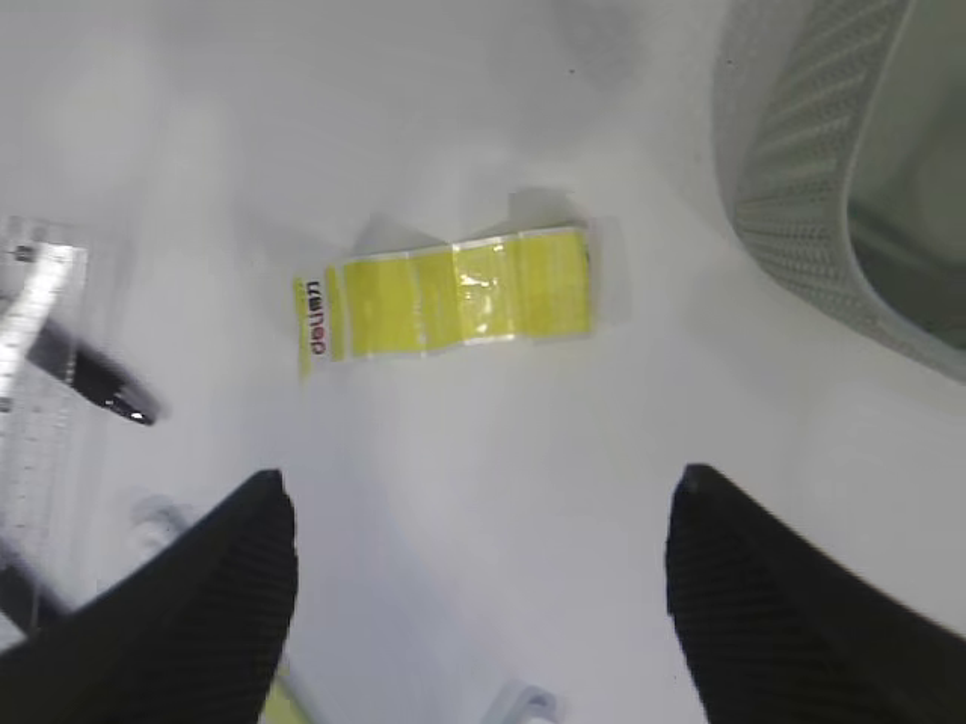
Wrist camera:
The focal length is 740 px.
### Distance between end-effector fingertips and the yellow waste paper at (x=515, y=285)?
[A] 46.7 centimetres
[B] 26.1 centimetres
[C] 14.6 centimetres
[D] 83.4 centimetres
C

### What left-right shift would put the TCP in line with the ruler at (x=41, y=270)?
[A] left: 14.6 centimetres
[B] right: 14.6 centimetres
A

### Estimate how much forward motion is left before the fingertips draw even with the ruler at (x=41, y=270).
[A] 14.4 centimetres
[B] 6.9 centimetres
A

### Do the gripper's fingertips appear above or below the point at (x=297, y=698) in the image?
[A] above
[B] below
A

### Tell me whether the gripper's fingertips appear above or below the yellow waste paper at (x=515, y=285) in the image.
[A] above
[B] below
B

